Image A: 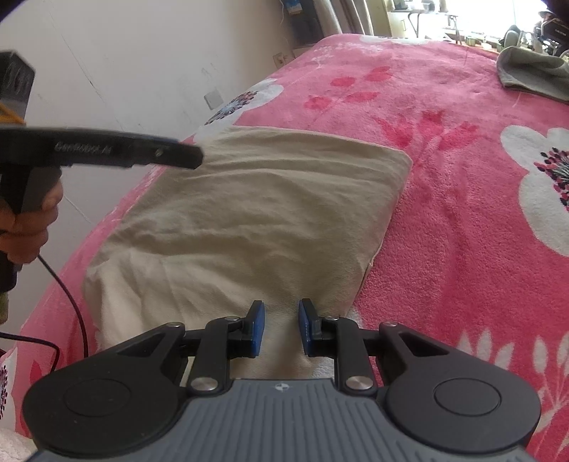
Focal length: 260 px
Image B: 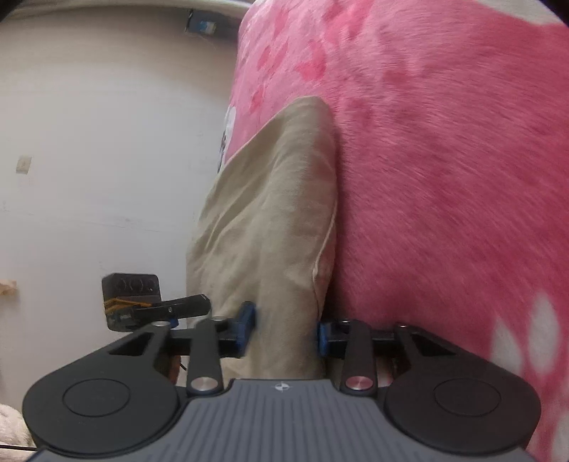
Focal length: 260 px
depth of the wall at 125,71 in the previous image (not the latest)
780 millimetres.
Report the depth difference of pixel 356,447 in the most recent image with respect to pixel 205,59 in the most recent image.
-1164 millimetres.
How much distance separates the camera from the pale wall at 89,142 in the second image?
935 millimetres.
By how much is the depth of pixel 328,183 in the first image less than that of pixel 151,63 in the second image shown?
873 millimetres.
